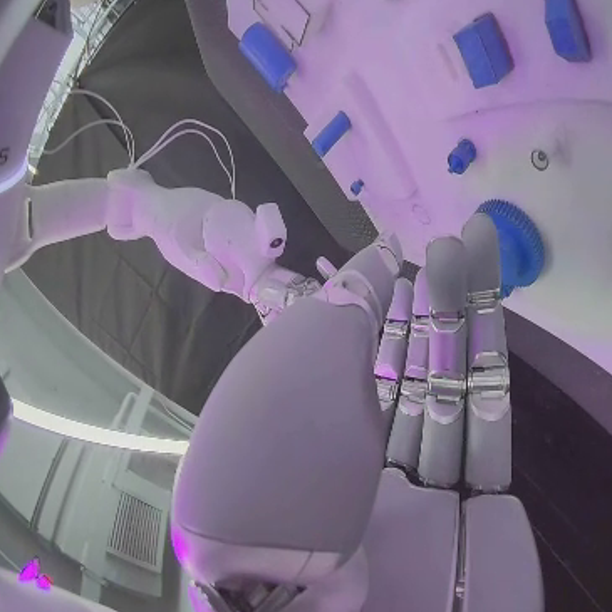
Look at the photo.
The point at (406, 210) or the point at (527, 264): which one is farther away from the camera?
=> The point at (406, 210)
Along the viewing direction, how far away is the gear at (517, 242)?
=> 10.4 centimeters
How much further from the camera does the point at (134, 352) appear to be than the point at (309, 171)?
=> 76.7 centimeters
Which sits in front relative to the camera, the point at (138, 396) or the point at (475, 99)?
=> The point at (475, 99)
